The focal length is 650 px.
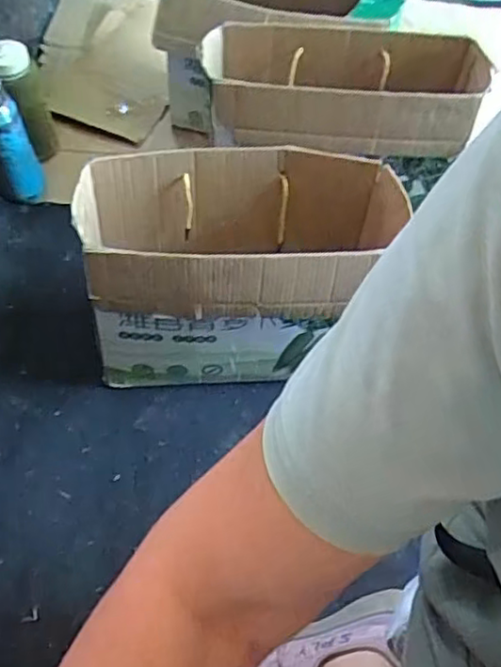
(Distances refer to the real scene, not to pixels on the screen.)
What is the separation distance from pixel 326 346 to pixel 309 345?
0.560 metres

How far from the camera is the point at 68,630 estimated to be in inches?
27.66

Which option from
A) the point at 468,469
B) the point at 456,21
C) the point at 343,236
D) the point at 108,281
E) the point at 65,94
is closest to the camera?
the point at 468,469

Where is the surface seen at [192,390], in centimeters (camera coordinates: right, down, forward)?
(-7.8, 7.7, 87.3)

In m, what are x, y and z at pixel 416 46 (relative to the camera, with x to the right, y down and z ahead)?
(0.221, -0.382, 0.872)

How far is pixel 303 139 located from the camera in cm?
86.4

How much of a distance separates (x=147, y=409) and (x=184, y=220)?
250 millimetres

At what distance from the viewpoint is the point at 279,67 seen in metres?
0.902

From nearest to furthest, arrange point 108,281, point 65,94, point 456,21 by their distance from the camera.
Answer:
point 108,281 → point 65,94 → point 456,21

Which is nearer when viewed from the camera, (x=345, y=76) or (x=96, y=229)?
(x=96, y=229)

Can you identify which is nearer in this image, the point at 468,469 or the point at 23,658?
the point at 468,469

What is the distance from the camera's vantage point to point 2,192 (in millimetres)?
989

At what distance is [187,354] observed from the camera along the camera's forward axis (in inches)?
31.63

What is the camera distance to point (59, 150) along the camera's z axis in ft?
3.530

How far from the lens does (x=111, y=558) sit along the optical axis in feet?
2.460

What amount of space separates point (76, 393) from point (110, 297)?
210mm

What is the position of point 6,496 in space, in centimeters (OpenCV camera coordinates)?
(-29.5, 19.7, 77.7)

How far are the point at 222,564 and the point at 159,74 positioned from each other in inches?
42.56

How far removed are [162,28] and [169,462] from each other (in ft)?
2.009

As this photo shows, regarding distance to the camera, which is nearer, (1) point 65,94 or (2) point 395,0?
(2) point 395,0

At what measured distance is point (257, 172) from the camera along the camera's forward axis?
0.790 meters

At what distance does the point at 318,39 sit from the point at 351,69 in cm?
6.0

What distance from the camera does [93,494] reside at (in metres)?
0.784
